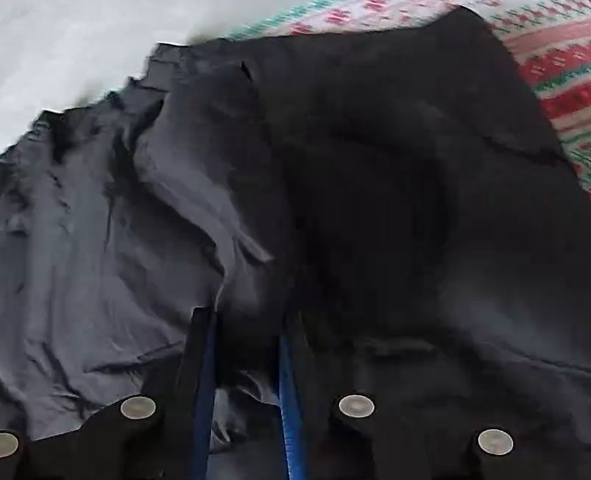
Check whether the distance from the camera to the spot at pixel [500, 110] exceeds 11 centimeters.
yep
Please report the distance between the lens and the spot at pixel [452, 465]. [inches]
2.7
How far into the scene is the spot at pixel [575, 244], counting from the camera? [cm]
14.4
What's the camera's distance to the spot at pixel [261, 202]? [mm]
150
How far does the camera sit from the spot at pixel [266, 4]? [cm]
34.0
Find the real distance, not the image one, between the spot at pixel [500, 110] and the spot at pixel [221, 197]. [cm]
12.8
